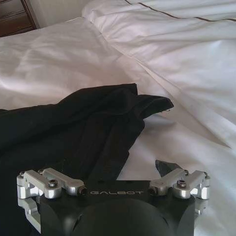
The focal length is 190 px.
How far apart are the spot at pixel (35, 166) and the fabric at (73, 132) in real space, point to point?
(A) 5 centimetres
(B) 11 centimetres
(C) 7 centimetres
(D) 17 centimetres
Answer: C
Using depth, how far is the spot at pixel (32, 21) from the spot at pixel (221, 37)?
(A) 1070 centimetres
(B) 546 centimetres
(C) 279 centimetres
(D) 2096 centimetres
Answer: C
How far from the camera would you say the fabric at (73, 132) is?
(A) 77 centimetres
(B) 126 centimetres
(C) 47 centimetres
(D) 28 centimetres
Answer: D
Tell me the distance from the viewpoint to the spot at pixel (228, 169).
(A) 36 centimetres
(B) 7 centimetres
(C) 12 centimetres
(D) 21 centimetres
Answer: D
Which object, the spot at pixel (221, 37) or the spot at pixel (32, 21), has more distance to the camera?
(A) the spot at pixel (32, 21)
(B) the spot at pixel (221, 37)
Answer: A
